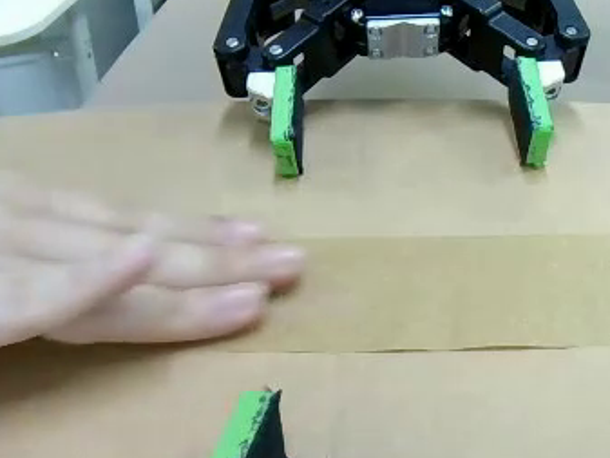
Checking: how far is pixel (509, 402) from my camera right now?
about 0.148 m
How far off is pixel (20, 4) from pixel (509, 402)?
about 0.934 m
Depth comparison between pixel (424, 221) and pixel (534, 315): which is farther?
pixel (424, 221)
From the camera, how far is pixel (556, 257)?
about 0.193 m
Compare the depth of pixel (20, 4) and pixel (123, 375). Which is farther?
pixel (20, 4)
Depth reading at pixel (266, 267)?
about 0.190 m
